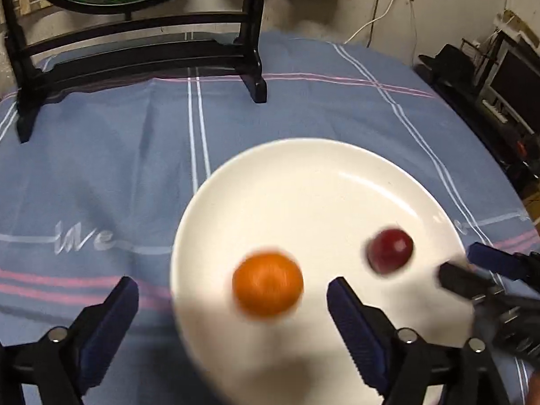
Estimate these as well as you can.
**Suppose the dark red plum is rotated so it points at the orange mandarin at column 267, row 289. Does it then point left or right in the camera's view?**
Left.

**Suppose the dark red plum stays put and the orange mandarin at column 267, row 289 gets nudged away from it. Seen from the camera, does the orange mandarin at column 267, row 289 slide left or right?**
Left.

